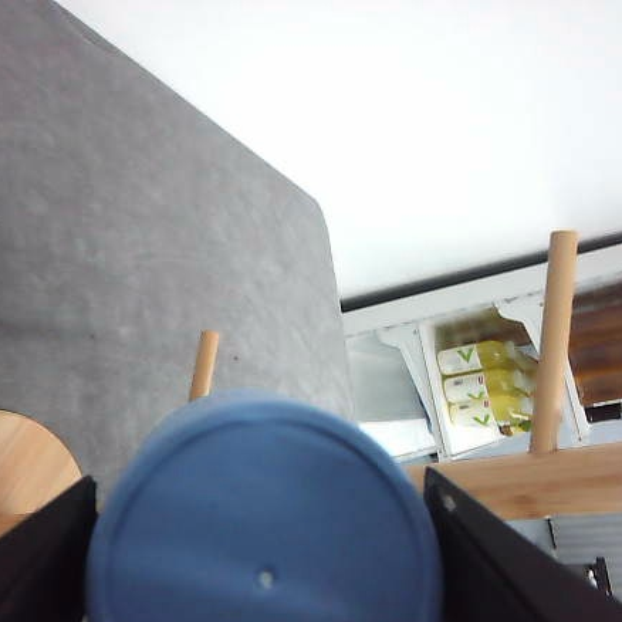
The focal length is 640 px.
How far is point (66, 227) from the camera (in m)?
0.509
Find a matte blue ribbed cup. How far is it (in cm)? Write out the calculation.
Pixel: (264, 546)
Endpoints: (93, 536), (433, 536)
Span in pixels = 433 - 93 = 340 px
Real span ≈ 5.3 cm
Depth = focal length * real span / span in pixels = 640 * 5.3 / 340 = 10.0 cm
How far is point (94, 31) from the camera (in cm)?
60.0
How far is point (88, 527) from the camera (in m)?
0.113
